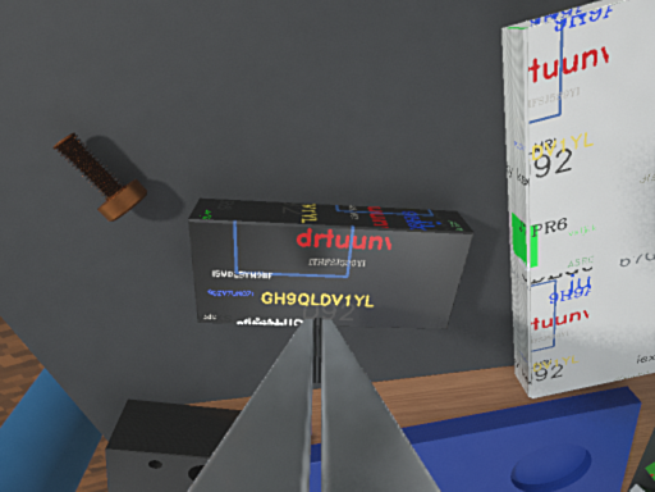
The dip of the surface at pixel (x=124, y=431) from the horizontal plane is 90 deg.
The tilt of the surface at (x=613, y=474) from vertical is 90 deg.
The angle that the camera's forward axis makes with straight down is 29 deg.
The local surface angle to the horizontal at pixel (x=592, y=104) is 0 deg.
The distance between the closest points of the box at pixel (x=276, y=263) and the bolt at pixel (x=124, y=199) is 19 millimeters.
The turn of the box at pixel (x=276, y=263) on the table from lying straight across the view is 4 deg.
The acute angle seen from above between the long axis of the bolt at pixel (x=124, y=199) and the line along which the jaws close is 56 deg.
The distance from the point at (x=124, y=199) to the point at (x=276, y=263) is 63 millimeters.
